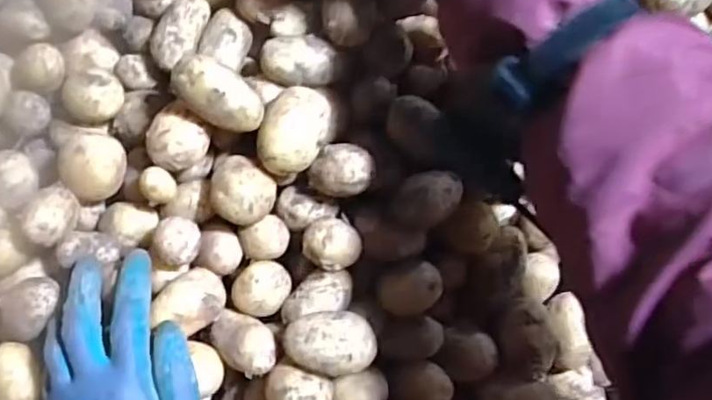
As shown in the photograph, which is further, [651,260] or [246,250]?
[246,250]

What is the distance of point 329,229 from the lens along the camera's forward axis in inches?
16.71

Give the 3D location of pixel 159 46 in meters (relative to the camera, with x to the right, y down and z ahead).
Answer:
(-0.143, -0.111, 0.430)

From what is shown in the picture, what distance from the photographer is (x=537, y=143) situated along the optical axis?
322mm

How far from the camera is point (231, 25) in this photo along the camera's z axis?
44.1 centimetres

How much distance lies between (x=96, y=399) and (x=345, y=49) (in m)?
0.293

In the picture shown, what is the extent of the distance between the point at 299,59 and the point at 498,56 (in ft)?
0.507

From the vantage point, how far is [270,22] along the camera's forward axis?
0.447 meters

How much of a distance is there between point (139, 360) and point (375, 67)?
0.265 metres

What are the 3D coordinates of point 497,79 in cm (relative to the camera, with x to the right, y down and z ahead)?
(7.4, -6.4, 33.5)

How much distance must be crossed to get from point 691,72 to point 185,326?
1.093ft

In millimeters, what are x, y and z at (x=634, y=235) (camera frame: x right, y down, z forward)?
(122, 16, 285)

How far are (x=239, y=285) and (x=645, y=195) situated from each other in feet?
0.884

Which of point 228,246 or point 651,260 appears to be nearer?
point 651,260

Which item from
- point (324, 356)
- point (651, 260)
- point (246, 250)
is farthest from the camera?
point (246, 250)

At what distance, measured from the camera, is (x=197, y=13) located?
443 mm

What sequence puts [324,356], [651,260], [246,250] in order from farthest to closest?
[246,250]
[324,356]
[651,260]

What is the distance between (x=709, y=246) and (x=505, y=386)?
231 millimetres

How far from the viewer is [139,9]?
18.13 inches

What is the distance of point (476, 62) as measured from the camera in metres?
0.344

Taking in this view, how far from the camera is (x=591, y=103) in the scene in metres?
0.294

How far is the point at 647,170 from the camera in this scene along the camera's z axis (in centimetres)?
28.4

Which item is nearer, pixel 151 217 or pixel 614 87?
pixel 614 87
